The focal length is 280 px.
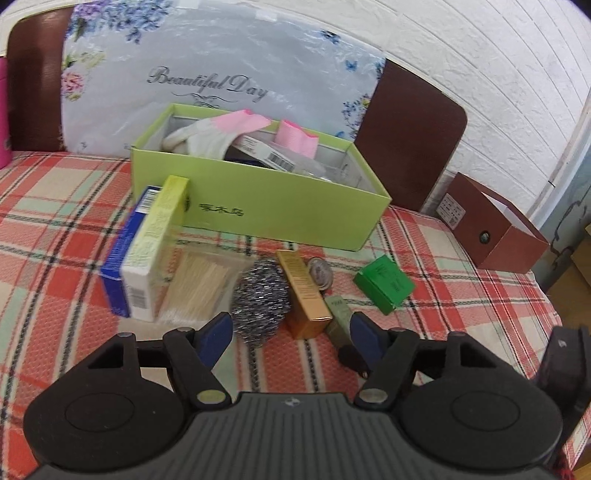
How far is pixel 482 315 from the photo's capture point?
13.76 inches

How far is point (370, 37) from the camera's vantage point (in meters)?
0.316

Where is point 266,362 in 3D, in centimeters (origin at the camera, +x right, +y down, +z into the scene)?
(-2.0, 9.2, 20.9)

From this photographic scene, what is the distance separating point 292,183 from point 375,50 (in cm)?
28.7

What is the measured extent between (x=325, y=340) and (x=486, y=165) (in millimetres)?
578

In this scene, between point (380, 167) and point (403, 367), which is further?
point (380, 167)

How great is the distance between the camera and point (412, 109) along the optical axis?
1.264 feet

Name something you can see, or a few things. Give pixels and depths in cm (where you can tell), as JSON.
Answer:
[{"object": "plaid cloth", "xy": [74, 207], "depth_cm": 24.8}, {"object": "white brick wall", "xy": [499, 55]}, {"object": "steel scourer", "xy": [260, 295], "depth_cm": 21.4}]

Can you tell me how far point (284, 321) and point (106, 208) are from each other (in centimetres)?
23.9

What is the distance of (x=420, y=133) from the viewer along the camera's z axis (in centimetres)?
41.6

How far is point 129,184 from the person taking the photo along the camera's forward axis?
1.011ft

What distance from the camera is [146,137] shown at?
0.240 m

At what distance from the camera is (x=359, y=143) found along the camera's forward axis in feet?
1.382

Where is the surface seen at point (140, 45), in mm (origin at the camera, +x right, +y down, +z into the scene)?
(-208, -280, 254)

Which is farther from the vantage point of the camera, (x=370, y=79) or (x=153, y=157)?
(x=370, y=79)

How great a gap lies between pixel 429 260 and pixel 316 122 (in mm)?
279

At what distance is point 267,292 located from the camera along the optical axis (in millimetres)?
219

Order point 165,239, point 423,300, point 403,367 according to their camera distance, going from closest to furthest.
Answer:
1. point 403,367
2. point 165,239
3. point 423,300
